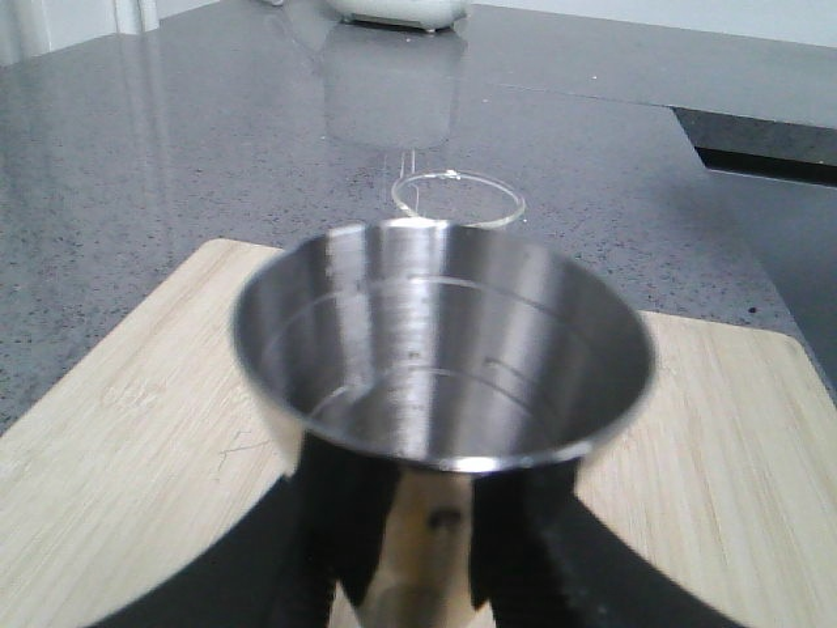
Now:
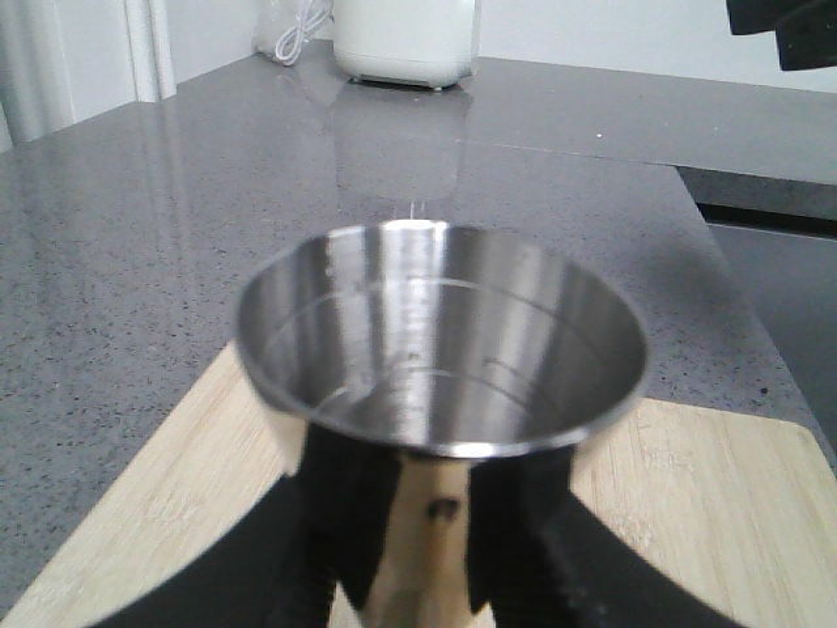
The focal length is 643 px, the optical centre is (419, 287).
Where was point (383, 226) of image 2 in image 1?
moved
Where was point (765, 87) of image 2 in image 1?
[766, 40]
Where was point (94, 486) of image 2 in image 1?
[53, 380]
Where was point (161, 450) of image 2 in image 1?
[122, 343]
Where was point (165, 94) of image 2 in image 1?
[147, 28]
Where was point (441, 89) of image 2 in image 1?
[434, 31]
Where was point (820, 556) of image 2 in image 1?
[805, 453]
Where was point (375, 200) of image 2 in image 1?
[361, 130]
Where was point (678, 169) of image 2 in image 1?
[674, 110]
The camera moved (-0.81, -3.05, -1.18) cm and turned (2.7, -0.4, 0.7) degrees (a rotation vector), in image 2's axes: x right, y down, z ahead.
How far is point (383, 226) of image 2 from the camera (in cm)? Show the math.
Match in image 1: it moved, so can't triangulate
Depth ≈ 9.0 cm
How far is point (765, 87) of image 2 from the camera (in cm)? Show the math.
Match in image 1: (766, 40)
Lens distortion: small
With the camera's turn undone = (766, 40) rotated by (-2.7, 0.4, -0.7) degrees = (763, 69)
Disparity in y = 69 - 87 = -18 px
Pixels from centre = 69 - 287 = -218 px
Depth = (focal length × move down - pixels from centre × move ahead) / disparity = (643 × (-3.05) - (-218) × (-1.18)) / (-18) = (-1961.15 - 257.24) / (-18) = -2218.39 / (-18) = 123.2 cm
